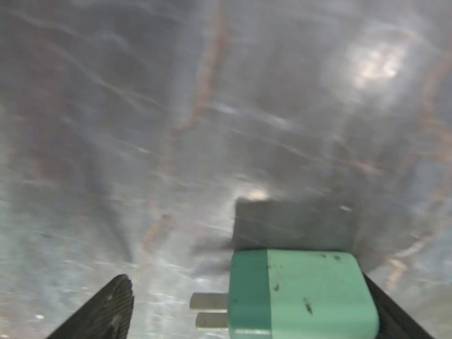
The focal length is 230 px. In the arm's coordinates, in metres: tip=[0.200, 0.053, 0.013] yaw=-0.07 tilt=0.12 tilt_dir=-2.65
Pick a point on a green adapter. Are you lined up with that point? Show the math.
Green adapter: at (305, 306)
Where the gripper would land: (238, 294)
Offset right in the picture ≈ 0.023 m
Offset up in the picture ≈ 0.018 m (as if seen from straight overhead; perspective puts the point's pixel below the landing spot)
Picture right, in the arm's axes = (cos(yaw), sin(yaw)) = (cos(-0.07), sin(-0.07)) = (0.998, -0.070)
Picture up, in the arm's axes = (-sin(yaw), cos(yaw)) = (0.070, 0.998)
Move = offset right × picture right + offset up × picture up = 0.023 × (0.998, -0.070) + 0.018 × (0.070, 0.998) = (0.024, 0.016) m
Goal = tip + move = (0.200, 0.053) + (0.024, 0.016) = (0.224, 0.069) m
Length of the move = √(0.024² + 0.016²) = 0.029 m
Lined up (within 0.02 m)? 0.029 ≥ 0.02, so no
